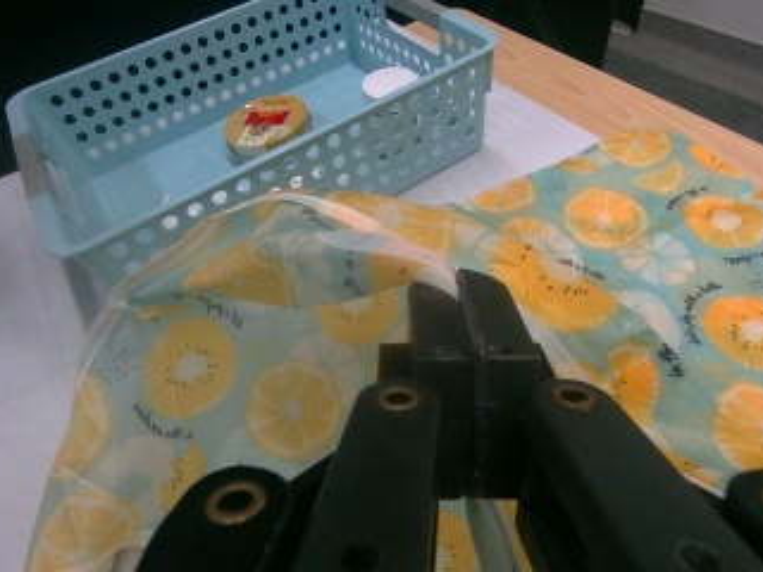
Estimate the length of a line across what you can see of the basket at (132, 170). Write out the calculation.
True size ≈ 29.4 cm
Edge pixels: (28, 193), (495, 42)
Size in pixels = √((495 - 28)² + (193 - 42)²) = 491 px
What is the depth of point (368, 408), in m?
0.070
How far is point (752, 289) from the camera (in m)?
0.282
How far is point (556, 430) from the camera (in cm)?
6.5
